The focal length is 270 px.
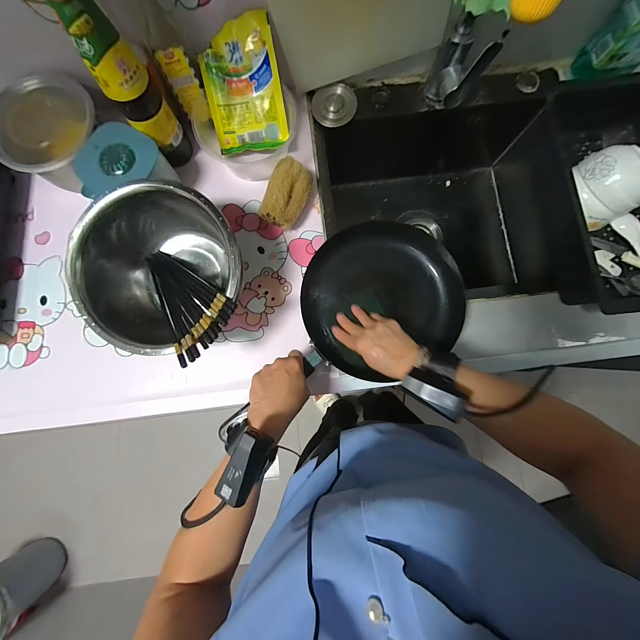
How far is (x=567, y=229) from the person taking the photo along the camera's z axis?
0.418 metres

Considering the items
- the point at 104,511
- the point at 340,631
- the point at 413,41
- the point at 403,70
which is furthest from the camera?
the point at 104,511

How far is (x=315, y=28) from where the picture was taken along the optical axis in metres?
0.427

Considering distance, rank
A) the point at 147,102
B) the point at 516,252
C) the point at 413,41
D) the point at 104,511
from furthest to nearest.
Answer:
the point at 104,511, the point at 516,252, the point at 413,41, the point at 147,102

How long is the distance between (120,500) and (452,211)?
5.590 feet

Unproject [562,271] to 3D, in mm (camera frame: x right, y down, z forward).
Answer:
(401, -80, 449)

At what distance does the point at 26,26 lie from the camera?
380 millimetres

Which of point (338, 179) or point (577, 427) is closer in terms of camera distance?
point (577, 427)

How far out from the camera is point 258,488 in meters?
0.318

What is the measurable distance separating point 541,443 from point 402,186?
2.083 ft

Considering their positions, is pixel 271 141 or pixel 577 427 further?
pixel 271 141

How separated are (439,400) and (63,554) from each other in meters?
1.577

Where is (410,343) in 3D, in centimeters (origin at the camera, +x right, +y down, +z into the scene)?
(12.4, 3.2, 37.4)

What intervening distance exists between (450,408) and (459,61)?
54.9cm

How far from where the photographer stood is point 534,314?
48.3 cm

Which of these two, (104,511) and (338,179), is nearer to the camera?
(338,179)

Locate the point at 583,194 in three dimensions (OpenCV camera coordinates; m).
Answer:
(0.426, -0.203, 0.440)

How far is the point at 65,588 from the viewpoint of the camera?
1.041 m

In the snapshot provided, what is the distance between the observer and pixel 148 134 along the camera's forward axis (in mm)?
425

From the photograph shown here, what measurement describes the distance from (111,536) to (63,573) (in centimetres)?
16.5

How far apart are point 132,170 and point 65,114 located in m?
0.166

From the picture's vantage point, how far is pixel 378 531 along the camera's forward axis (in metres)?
0.171

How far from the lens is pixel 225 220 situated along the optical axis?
0.364 metres
